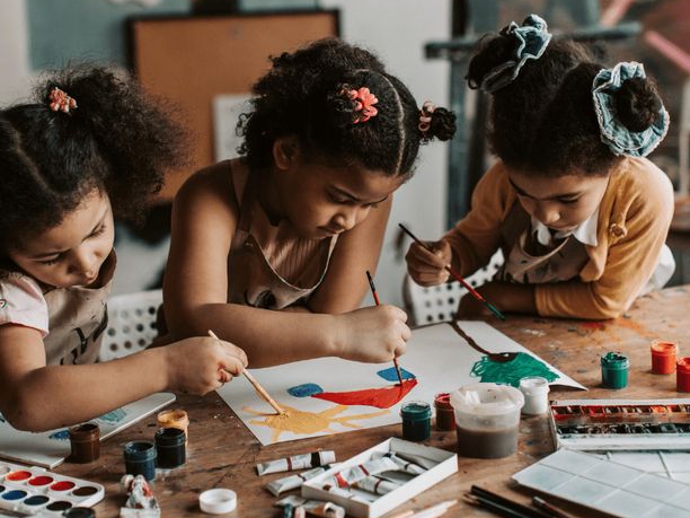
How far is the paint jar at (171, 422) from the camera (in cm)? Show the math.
Edges: (156, 423), (189, 423)
Actual size ≈ 4.5 cm
Size in pixels = 189 − 156 = 33 px
Focal length ≈ 940 px
Depth = focal length × actual size ÷ size in pixels = 940 × 4.5 ÷ 33 = 128.2 cm
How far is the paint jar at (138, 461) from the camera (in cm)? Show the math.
Edges: (147, 441), (147, 480)
Actual size ≈ 5.0 cm
Size in pixels = 480 − 441 = 39 px
Depth = focal length × actual size ÷ size in pixels = 940 × 5.0 ÷ 39 = 120.5 cm
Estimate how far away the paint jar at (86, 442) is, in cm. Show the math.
Edges: (85, 422), (85, 463)
Actual size ≈ 5.3 cm
Size in pixels = 463 − 422 = 41 px
Depth = focal length × actual size ÷ size in pixels = 940 × 5.3 ÷ 41 = 121.5 cm
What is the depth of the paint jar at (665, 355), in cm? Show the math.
Edges: (664, 340), (664, 375)
Actual size ≈ 5.4 cm
Size in pixels = 375 − 340 = 35 px
Depth = focal length × actual size ÷ size in pixels = 940 × 5.4 ÷ 35 = 145.0 cm
